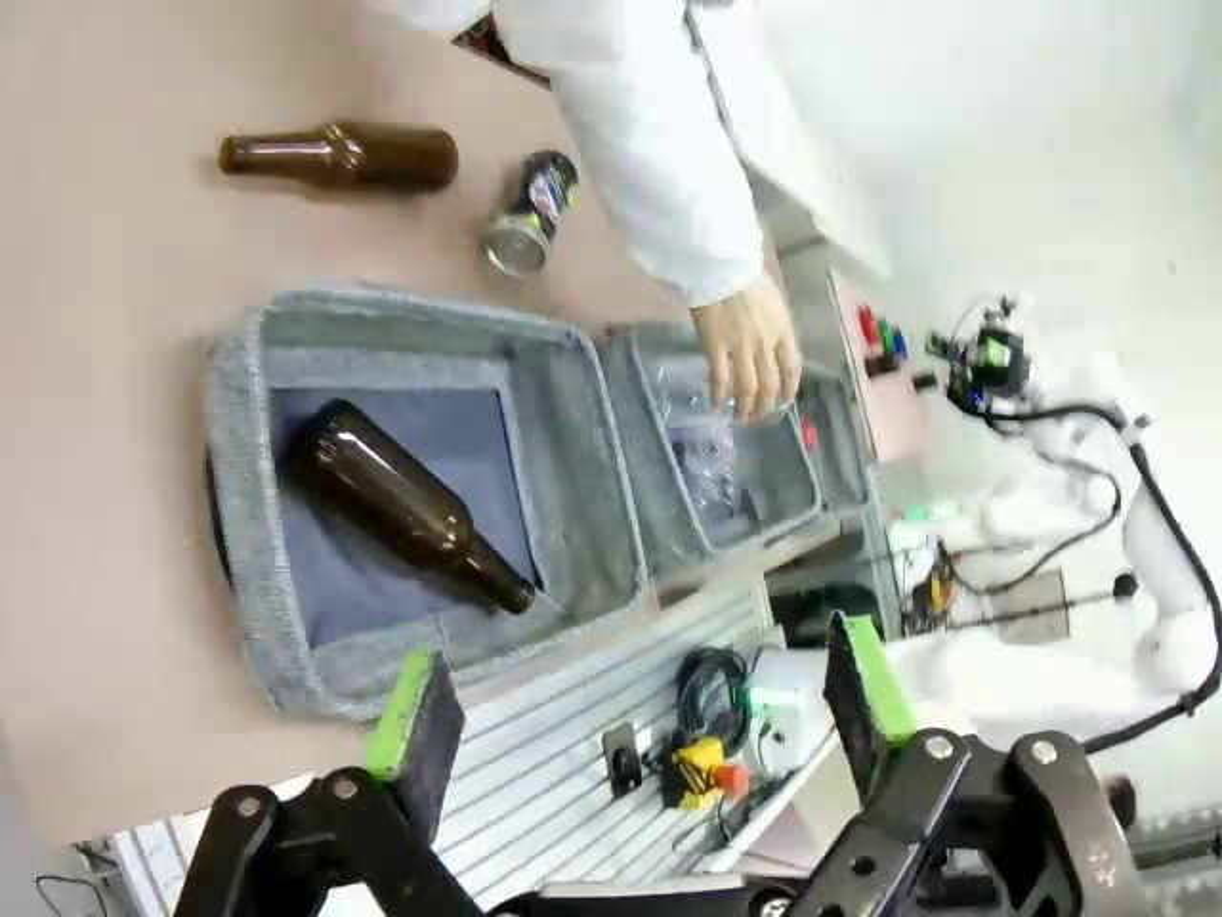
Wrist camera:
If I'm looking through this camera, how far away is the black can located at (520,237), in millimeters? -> Around 556 mm.
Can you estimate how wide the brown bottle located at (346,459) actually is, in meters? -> Around 0.052 m.
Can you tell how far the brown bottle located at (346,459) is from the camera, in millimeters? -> Around 373 mm.
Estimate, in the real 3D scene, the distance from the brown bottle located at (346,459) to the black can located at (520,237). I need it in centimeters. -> Around 27.3 cm.
